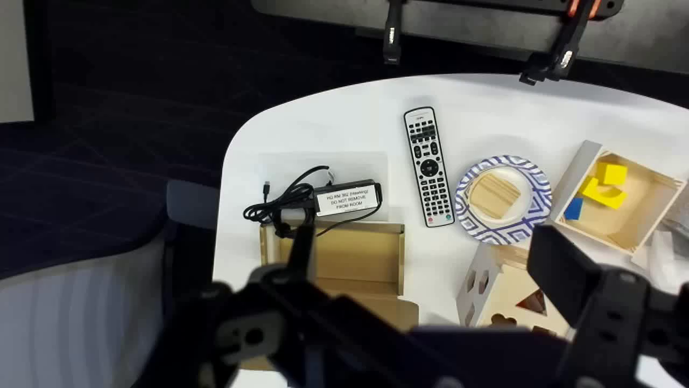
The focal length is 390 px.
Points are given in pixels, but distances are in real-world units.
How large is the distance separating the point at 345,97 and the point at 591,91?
39.0cm

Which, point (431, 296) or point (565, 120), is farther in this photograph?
point (431, 296)

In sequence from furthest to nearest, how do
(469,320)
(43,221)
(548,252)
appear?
(43,221) > (469,320) > (548,252)

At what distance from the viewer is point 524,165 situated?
635mm

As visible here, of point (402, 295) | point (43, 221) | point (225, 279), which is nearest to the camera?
point (402, 295)

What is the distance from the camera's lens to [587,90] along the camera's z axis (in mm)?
619

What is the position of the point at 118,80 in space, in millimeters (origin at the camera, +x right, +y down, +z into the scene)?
(-888, -445, 1533)

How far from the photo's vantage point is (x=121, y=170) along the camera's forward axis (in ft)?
5.33

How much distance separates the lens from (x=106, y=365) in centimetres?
78.2

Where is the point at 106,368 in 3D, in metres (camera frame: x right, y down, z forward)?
(-0.477, 0.342, 0.782)

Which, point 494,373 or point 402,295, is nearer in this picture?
point 494,373

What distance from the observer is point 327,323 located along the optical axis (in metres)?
0.09

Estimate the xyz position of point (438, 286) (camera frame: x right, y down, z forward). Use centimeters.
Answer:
(17.0, 17.1, 74.1)

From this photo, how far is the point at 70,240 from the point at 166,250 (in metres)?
1.15

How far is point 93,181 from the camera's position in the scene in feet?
5.45

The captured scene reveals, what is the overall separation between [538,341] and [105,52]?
5.954ft

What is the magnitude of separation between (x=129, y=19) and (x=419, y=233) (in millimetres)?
1396

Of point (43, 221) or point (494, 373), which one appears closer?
point (494, 373)

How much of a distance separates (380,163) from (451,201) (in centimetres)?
13.9

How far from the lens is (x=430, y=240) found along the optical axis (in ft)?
2.36

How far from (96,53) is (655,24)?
1723mm

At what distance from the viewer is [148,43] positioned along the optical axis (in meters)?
1.47

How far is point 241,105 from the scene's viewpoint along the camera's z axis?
1.47 meters
